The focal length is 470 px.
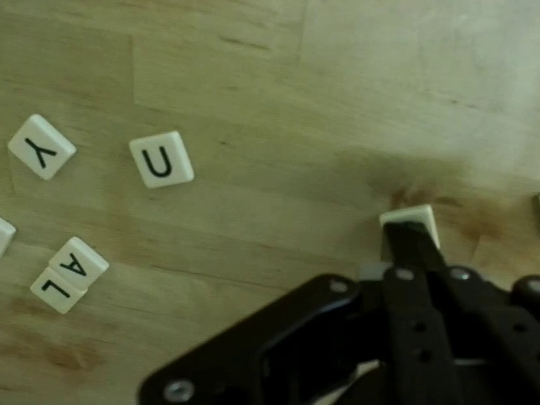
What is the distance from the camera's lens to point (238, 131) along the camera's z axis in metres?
0.169

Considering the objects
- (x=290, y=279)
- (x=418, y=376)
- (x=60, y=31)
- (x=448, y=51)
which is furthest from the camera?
(x=290, y=279)

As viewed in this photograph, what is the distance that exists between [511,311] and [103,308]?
0.582 ft

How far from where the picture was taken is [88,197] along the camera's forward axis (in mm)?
195

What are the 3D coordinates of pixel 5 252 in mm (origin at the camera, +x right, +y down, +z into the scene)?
(-113, 22, 217)

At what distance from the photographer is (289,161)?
0.556ft

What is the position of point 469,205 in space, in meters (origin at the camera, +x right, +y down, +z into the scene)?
(0.070, 0.001, 0.161)

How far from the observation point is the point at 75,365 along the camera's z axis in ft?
0.793

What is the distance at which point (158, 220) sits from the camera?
19.3 centimetres

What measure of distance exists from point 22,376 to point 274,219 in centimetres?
16.8

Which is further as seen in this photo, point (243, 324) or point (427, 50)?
point (427, 50)

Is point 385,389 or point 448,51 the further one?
point 448,51

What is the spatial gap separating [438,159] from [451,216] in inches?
0.89

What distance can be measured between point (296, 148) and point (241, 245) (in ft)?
0.155

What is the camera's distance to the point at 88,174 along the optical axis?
191 mm

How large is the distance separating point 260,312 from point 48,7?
0.126 meters

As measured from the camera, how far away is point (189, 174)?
0.177 metres

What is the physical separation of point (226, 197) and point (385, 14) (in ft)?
0.281

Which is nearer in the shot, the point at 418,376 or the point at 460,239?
the point at 418,376

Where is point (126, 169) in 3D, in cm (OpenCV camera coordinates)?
(-5.4, -1.2, 18.6)

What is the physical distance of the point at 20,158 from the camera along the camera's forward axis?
18.9 cm

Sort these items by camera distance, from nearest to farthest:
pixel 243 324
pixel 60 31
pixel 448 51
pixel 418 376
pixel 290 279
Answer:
pixel 418 376
pixel 243 324
pixel 448 51
pixel 60 31
pixel 290 279

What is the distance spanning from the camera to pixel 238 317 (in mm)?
207
